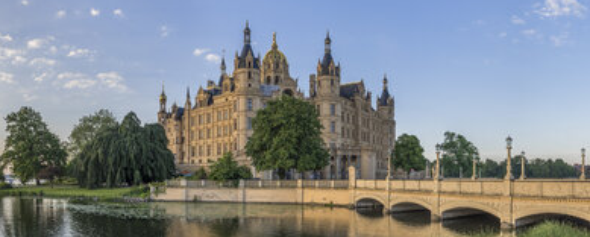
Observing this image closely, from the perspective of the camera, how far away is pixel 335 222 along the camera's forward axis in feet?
140

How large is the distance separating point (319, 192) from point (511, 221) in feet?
93.1

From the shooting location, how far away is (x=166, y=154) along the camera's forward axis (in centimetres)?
7857

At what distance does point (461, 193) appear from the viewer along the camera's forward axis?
130 ft

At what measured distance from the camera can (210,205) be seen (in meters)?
60.8

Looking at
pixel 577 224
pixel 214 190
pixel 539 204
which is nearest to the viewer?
pixel 539 204

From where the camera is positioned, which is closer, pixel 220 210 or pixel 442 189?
pixel 442 189

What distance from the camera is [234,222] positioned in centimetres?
4279

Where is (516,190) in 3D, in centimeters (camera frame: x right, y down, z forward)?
(1390, 465, 3432)

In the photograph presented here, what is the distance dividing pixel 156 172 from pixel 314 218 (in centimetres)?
3733

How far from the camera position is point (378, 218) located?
153 feet

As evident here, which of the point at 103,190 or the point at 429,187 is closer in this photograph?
the point at 429,187

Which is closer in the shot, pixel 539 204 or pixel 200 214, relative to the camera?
pixel 539 204

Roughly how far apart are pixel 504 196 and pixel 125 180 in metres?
55.1

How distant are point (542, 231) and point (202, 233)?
22265 millimetres

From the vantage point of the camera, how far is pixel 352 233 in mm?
35820

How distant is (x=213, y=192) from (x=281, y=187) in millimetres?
9254

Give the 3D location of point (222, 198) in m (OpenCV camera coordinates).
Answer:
(-9.09, 9.95, 65.15)

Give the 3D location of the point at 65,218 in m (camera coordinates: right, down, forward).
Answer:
(-20.25, 8.81, 45.64)

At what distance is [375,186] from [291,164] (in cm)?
1351

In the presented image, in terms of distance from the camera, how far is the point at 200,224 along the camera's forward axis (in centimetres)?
4165

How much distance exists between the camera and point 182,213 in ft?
167

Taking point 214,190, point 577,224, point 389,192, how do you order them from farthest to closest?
point 214,190 → point 389,192 → point 577,224
